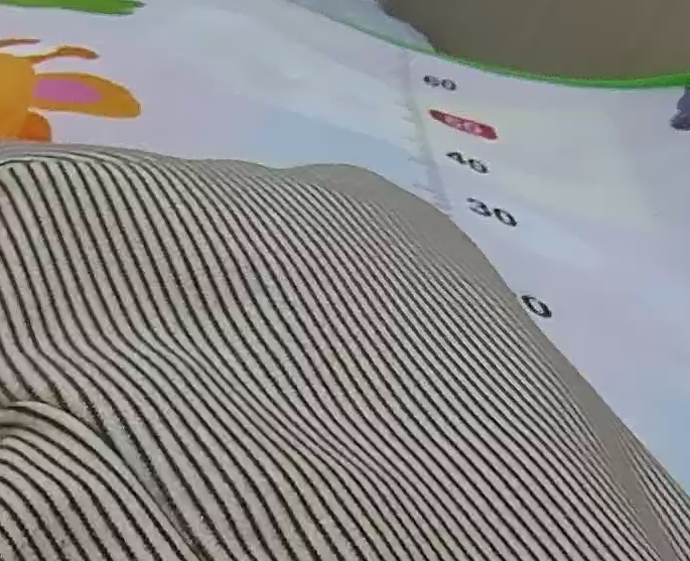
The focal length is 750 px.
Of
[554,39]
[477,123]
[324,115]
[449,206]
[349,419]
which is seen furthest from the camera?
[554,39]

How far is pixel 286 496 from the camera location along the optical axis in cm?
13.6

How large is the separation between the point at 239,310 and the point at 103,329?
3.2 centimetres

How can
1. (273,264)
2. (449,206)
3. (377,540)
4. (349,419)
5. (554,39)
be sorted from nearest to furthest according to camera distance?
(377,540) < (349,419) < (273,264) < (449,206) < (554,39)

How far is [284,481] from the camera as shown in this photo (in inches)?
5.46

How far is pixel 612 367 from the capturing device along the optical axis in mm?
324

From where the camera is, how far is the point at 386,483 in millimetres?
148

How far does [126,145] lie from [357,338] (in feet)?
0.68

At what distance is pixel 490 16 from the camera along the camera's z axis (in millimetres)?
966

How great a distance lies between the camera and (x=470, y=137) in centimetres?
58.4

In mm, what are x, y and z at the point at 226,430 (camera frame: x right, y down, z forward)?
(-23, 29, 145)

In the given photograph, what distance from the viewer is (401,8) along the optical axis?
1250 mm

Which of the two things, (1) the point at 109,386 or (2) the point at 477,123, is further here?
(2) the point at 477,123

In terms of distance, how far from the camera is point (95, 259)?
0.550 feet

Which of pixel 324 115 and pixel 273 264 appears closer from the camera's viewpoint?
pixel 273 264

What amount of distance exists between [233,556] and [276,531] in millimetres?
11

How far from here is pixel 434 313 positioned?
0.20m

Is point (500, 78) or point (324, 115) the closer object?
point (324, 115)

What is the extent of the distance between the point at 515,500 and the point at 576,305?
22.8 centimetres

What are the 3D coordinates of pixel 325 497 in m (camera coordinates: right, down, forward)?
(-0.004, 0.041, 0.140)

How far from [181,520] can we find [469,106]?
1.930 feet

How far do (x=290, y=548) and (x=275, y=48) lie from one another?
0.52m

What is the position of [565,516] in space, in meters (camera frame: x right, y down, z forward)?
(0.050, 0.051, 0.157)
